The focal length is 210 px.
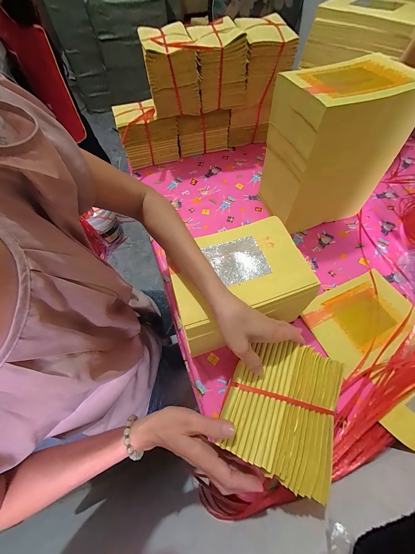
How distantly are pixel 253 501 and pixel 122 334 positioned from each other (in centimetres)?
33.2

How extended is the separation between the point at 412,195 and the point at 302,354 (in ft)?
2.067

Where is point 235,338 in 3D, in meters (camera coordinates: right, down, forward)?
(0.035, 0.076, 0.265)

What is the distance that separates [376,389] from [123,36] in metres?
2.347

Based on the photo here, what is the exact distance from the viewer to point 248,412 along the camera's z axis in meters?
0.280

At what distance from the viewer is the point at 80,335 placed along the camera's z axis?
235 millimetres

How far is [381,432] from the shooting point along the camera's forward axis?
0.348m

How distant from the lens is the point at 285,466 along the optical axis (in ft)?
0.833

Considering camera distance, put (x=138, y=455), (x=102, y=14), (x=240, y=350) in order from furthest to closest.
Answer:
(x=102, y=14)
(x=138, y=455)
(x=240, y=350)

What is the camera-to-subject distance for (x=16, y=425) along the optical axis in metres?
0.183

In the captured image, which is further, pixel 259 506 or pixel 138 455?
pixel 259 506

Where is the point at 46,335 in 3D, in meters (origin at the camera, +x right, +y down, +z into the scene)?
(-0.146, 0.053, 0.193)

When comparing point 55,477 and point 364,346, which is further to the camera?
point 364,346

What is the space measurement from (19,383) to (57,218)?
163 mm

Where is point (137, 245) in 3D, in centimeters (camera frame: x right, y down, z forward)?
(-48.1, -21.6, 146.0)

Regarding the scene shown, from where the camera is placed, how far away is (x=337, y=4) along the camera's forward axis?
48.7 cm

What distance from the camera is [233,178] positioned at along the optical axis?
2.174 feet

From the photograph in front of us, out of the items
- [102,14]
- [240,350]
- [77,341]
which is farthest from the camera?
[102,14]

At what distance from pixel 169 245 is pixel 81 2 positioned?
2448mm

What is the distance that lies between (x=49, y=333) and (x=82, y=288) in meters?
0.055

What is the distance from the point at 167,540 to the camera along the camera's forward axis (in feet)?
1.169

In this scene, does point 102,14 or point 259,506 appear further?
point 102,14

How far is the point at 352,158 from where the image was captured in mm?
424
